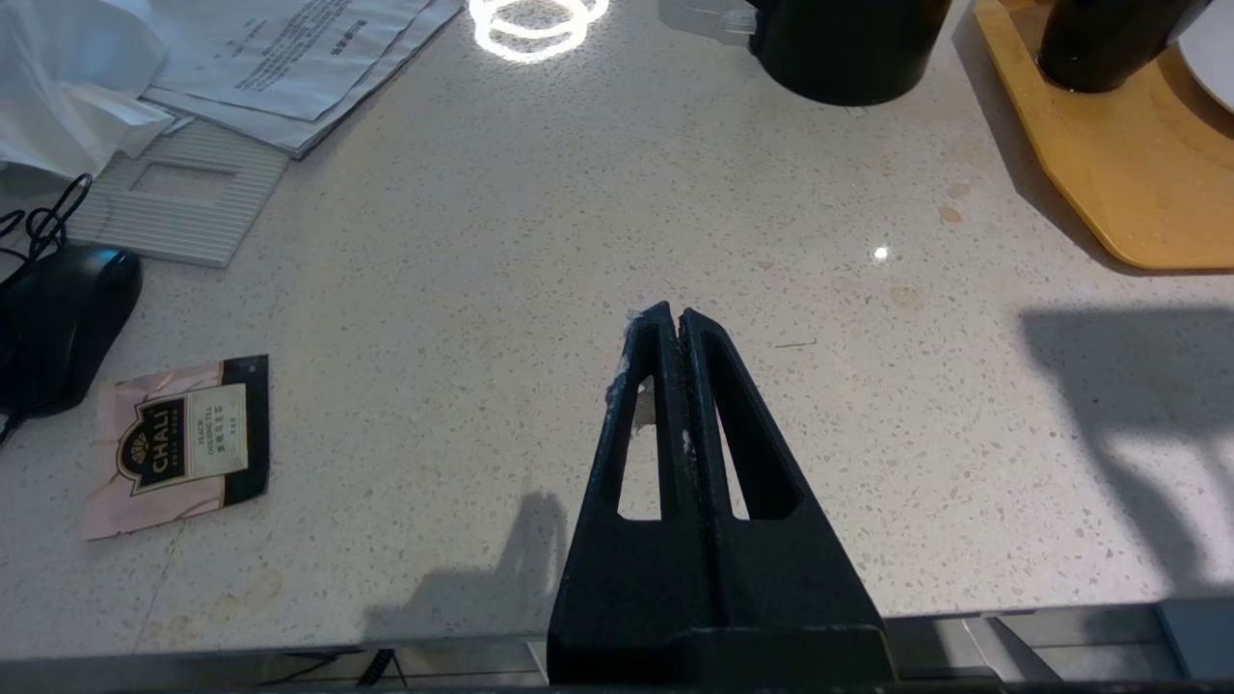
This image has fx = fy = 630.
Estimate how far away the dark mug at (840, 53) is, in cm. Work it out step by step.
Real span: about 12.8 cm
Edges: (752, 53), (929, 53)
Span in the image = 929 - 752 = 177 px
Distance from the camera = focal length * real span / span in the image = 630 * 12.8 / 177 = 45.6 cm
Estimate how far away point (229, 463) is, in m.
0.333
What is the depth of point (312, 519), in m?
0.322
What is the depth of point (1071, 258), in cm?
40.1
